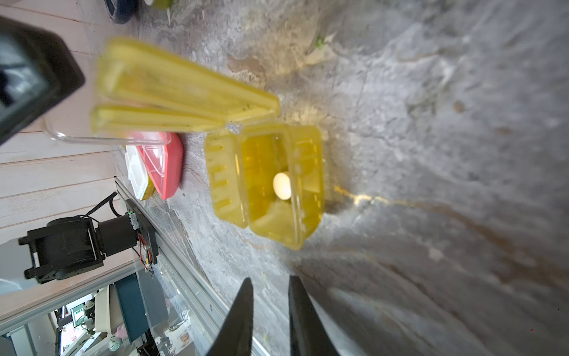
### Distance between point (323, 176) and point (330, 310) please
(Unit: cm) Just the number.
6.0

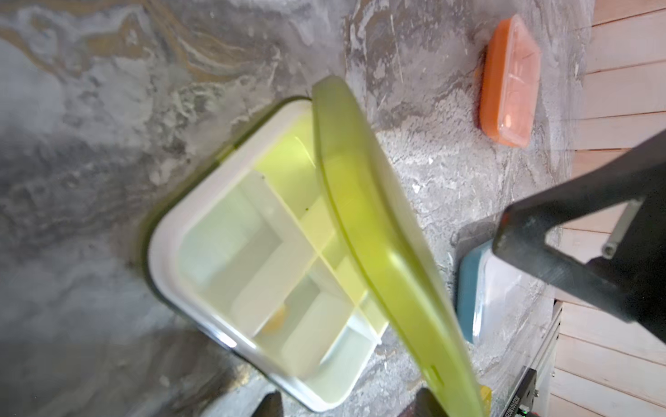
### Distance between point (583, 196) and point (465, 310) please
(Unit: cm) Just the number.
13.9

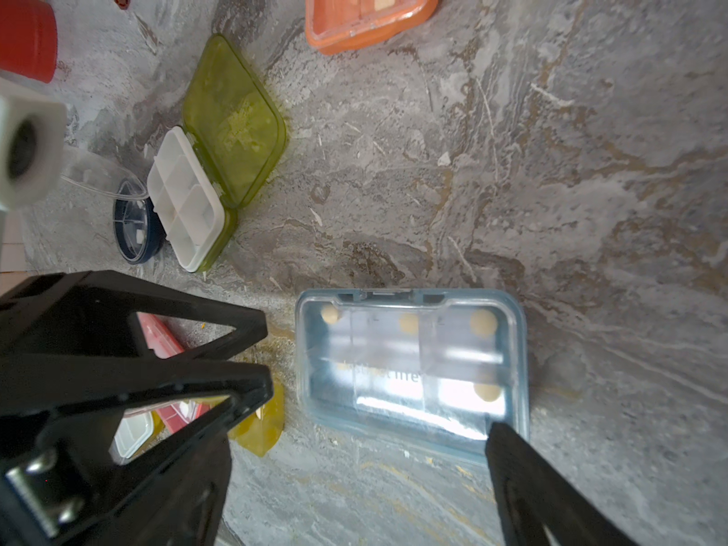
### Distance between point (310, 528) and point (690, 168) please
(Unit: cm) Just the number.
26.9

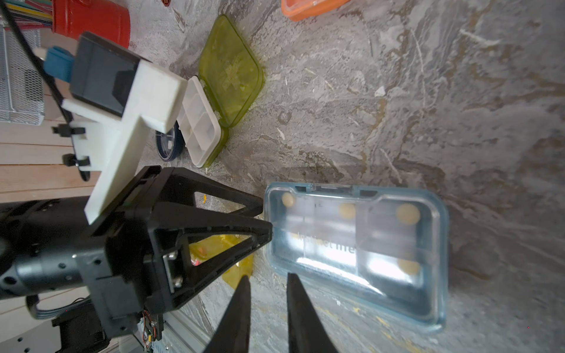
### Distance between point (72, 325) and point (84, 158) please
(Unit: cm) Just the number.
39.7

